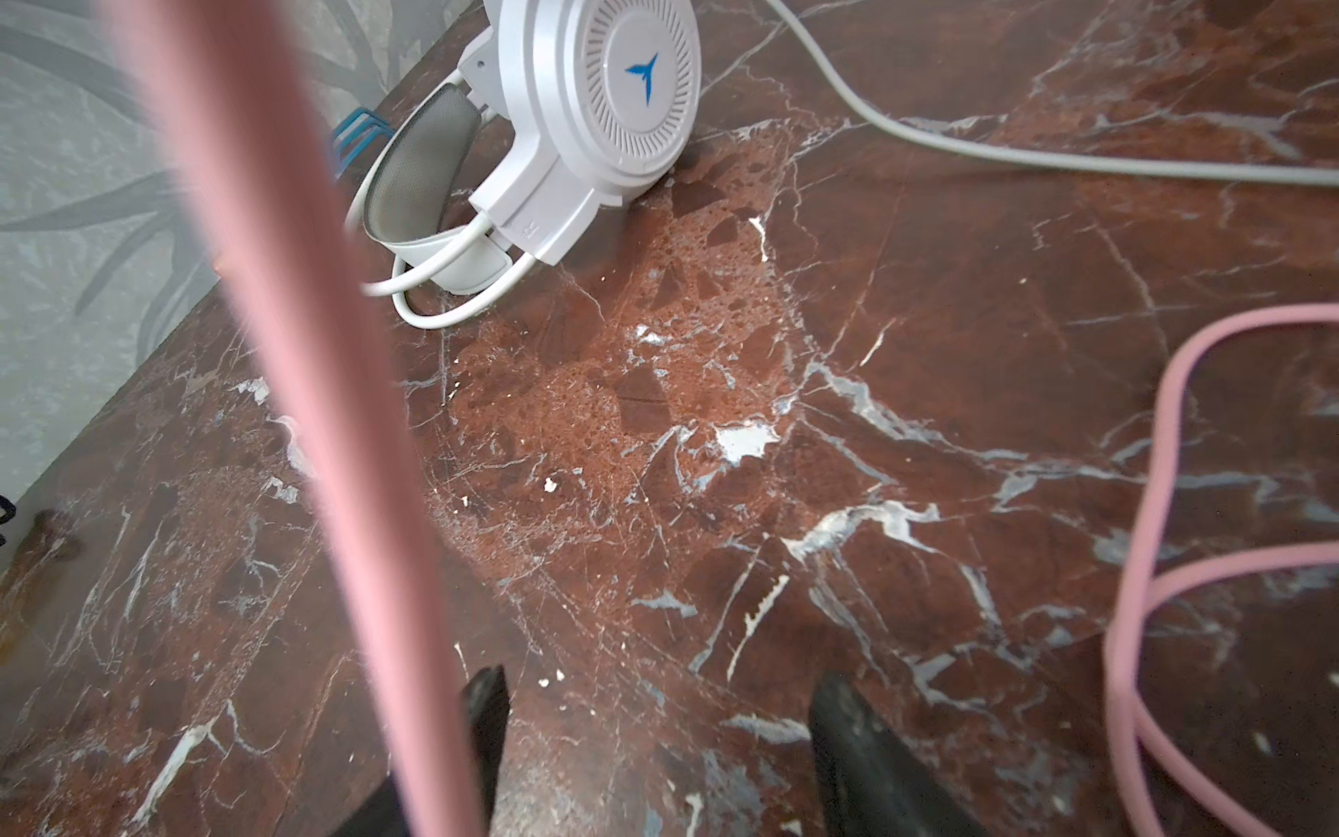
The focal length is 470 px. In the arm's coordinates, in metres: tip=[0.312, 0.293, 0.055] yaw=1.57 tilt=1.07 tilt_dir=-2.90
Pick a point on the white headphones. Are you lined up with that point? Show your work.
White headphones: at (588, 71)
Going straight down, the gripper lands at: (714, 703)
Offset right in the picture: about -0.014 m
Offset up in the picture: about 0.199 m
Picture right, in the arm's axes = (cos(yaw), sin(yaw)) = (cos(1.57), sin(1.57)) = (0.001, 1.000)
Picture up, in the arm's axes = (-sin(yaw), cos(yaw)) = (-1.000, 0.001)
Move = offset right * picture right + offset up * picture up = -0.014 * (0.001, 1.000) + 0.199 * (-1.000, 0.001) = (-0.199, -0.014) m
Target = tip + move = (0.312, 0.293) + (-0.199, -0.014) = (0.113, 0.279) m
Distance to move = sqrt((-0.199)^2 + (-0.014)^2) = 0.199 m
Lined up (within 0.02 m)? 0.199 >= 0.02, so no
